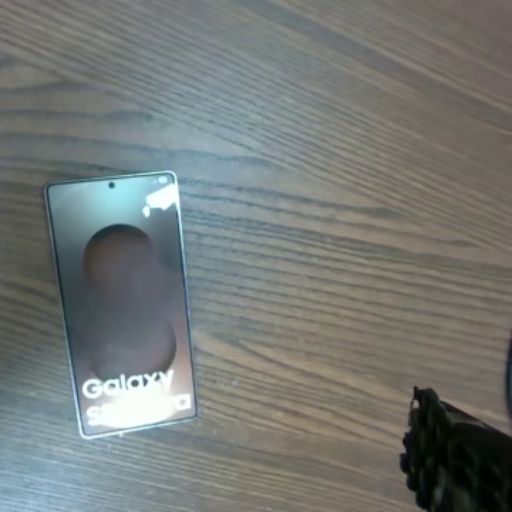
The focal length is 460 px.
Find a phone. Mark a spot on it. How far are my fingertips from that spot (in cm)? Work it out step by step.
Where the fingertips would meet: pixel (190, 420), depth ≈ 9.5 cm
Phone: pixel (113, 214), depth ≈ 27.6 cm
Forward = object depth - fingertip depth = 27.6 - 9.5 = 18.1 cm
Right of the fingertips ≈ -4.8 cm
Down from the fingertips ≈ -5.9 cm
Total distance = sqrt(forward^2 + right^2 + down^2) = sqrt(18.1^2 + (-4.8)^2 + (-5.9)^2) = 19.6 cm
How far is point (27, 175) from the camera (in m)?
0.273
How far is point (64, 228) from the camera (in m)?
0.273
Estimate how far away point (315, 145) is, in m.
0.307
